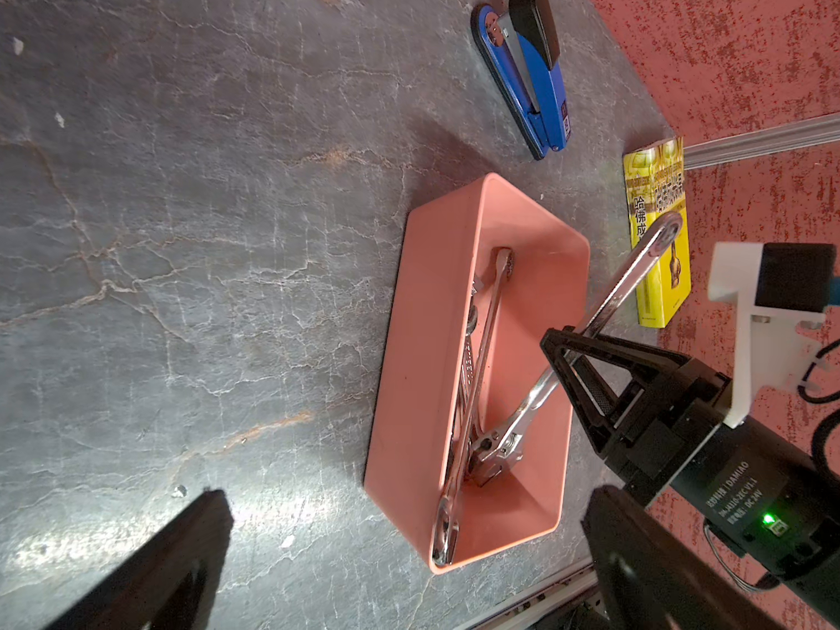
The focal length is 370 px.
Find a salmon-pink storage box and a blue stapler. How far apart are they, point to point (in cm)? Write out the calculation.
Salmon-pink storage box: pixel (410, 390), depth ≈ 25.7 cm
Blue stapler: pixel (518, 45), depth ≈ 35.2 cm
Difference across the image ≈ 29.9 cm
Depth difference = 35.2 − 25.7 = 9.5 cm
Straight-line distance = √(difference across the image² + depth difference²) = √(29.9² + 9.5²) = 31.4 cm
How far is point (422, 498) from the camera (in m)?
0.23
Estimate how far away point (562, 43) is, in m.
0.46
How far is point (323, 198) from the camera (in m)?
0.26
